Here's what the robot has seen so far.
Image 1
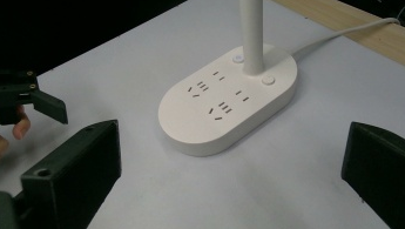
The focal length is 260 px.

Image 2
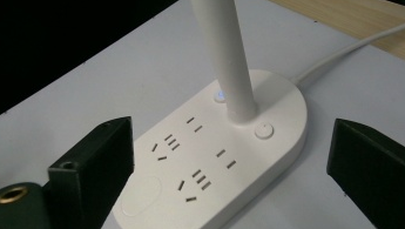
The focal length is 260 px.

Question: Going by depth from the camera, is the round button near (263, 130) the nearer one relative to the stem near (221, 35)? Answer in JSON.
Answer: {"result": false}

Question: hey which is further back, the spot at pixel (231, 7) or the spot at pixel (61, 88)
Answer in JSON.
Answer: {"result": "spot at pixel (61, 88)"}

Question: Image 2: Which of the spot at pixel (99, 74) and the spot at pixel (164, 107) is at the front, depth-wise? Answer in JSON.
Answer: {"result": "spot at pixel (164, 107)"}

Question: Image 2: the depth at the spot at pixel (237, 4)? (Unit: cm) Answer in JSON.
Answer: {"result_cm": 35.8}

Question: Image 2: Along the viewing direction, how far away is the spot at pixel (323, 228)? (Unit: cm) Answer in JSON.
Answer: {"result_cm": 17.7}

